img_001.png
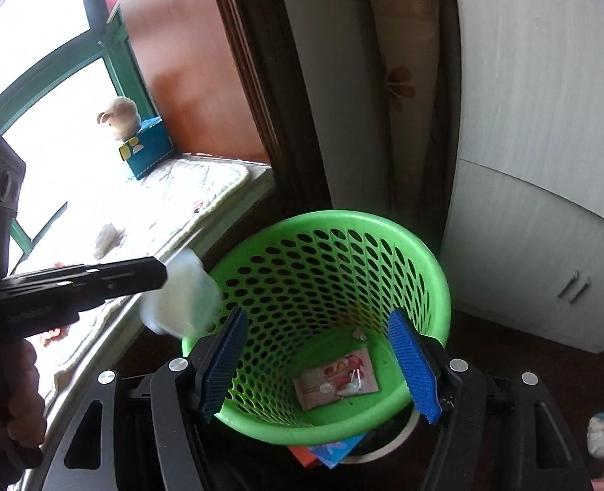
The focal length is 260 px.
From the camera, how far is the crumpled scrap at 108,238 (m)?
Close to 0.323 metres.
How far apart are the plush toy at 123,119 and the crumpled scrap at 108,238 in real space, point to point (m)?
roughly 0.256 metres
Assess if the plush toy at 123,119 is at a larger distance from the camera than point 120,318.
yes
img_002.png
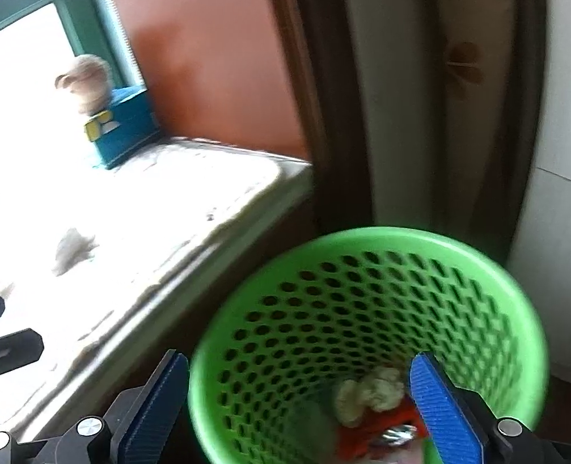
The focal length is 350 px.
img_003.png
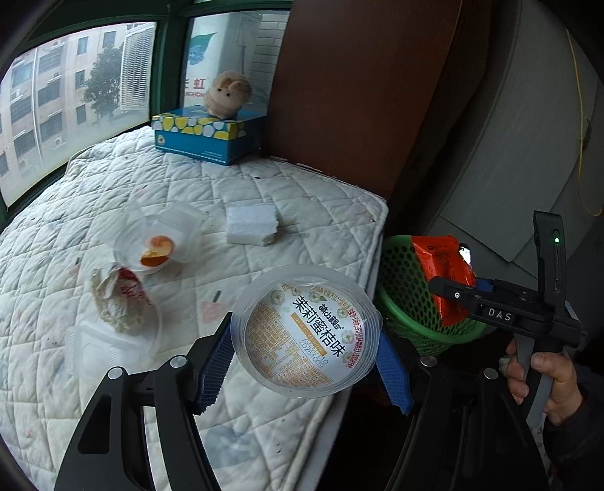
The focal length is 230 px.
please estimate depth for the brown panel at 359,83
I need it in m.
Maybe 0.322 metres.
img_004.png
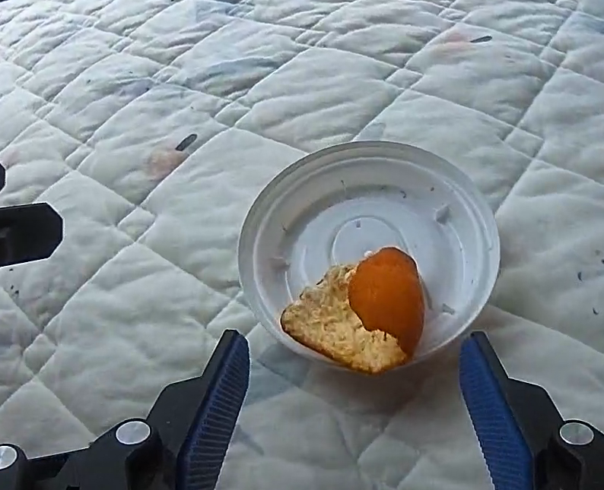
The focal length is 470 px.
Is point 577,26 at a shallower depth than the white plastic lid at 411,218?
no
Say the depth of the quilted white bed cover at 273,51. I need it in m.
Roughly 0.273 metres.
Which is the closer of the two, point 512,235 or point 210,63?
Point 512,235 sits closer.
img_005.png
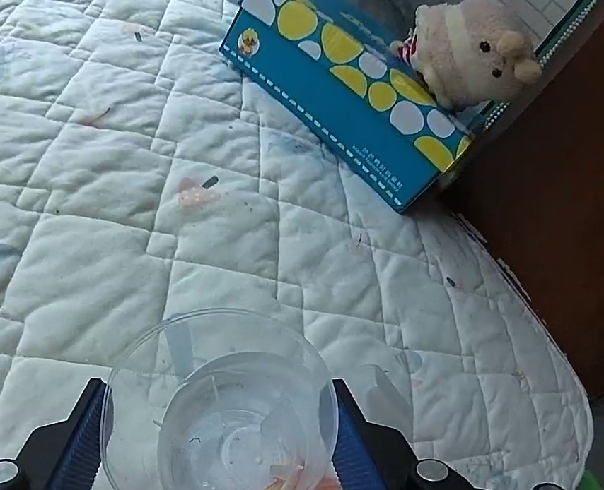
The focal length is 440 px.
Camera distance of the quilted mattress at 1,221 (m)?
Maybe 0.177 metres.
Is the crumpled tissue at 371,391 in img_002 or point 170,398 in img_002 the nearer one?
point 170,398 in img_002
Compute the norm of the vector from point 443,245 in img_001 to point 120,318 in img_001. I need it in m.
About 0.610 metres, straight-line.
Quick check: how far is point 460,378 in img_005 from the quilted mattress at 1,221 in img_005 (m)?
Just about 0.301 metres.
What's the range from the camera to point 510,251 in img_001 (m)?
Somewhere near 0.420 metres.
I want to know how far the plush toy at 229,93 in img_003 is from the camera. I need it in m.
It's about 0.317 metres away.
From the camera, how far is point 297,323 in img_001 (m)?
Point 297,323 in img_001 sits about 0.423 metres away.
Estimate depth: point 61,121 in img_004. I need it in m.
0.276 metres, roughly.
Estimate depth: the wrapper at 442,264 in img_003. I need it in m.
The camera is 0.227 metres from the wrapper at 442,264 in img_003.
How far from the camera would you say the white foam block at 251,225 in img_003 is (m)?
About 0.274 metres.
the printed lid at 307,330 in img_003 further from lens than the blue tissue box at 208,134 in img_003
no
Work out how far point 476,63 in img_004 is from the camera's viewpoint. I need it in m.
About 0.238 metres.
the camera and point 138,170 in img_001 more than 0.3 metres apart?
yes
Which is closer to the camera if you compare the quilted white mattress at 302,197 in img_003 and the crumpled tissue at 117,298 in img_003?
The nearer one is the crumpled tissue.
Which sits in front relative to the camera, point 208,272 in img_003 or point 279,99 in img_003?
I'd say point 208,272 in img_003.
